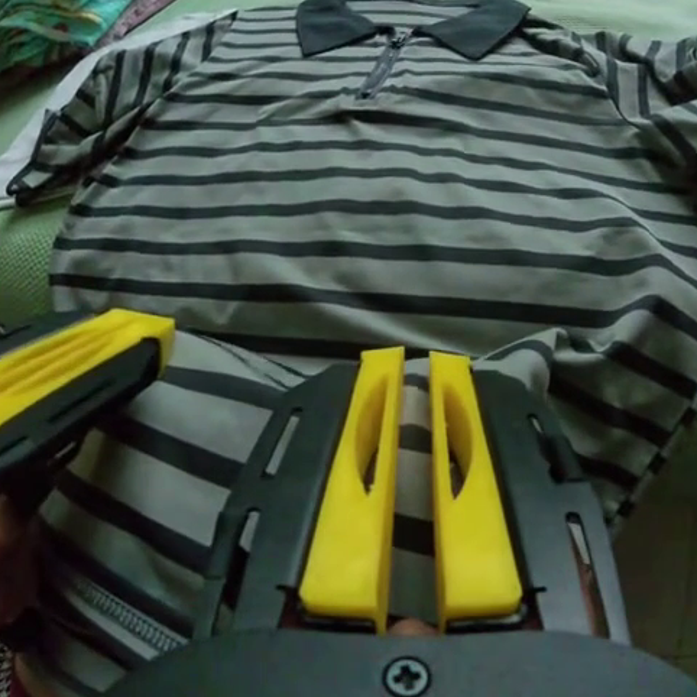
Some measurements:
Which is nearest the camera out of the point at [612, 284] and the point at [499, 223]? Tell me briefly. The point at [612, 284] is in front.
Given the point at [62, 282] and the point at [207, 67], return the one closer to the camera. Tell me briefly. the point at [62, 282]
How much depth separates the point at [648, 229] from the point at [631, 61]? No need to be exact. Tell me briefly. By about 0.07 m.
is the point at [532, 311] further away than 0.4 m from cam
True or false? False
